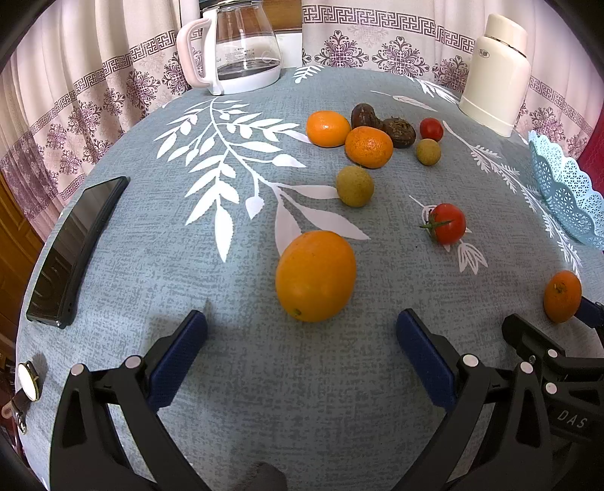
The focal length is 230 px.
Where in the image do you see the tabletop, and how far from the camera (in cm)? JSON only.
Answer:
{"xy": [151, 264], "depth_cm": 12.9}

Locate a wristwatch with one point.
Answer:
[26, 382]

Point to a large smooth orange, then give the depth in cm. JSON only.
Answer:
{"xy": [315, 276], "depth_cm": 9.2}

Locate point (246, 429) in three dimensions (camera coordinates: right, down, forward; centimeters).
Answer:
(-2.4, 8.1, 7.8)

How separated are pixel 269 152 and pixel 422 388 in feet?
0.69

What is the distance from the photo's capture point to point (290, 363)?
3.82 inches

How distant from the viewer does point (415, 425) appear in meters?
0.07

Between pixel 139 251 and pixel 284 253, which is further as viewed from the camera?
pixel 139 251

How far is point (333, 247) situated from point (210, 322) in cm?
7.2

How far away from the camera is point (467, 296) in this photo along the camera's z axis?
111mm

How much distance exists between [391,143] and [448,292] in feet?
0.40

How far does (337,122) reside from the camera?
0.18 meters

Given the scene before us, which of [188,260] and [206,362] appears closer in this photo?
[206,362]

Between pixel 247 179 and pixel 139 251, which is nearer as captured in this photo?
pixel 139 251

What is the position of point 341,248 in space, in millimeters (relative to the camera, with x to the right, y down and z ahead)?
(18, 1, 102)

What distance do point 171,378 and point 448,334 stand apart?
0.433ft

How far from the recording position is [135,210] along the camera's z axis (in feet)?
0.53

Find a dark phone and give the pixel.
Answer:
(76, 246)

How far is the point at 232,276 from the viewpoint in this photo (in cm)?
12.5

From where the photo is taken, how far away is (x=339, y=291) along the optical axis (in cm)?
9.5

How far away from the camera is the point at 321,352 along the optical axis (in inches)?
3.93
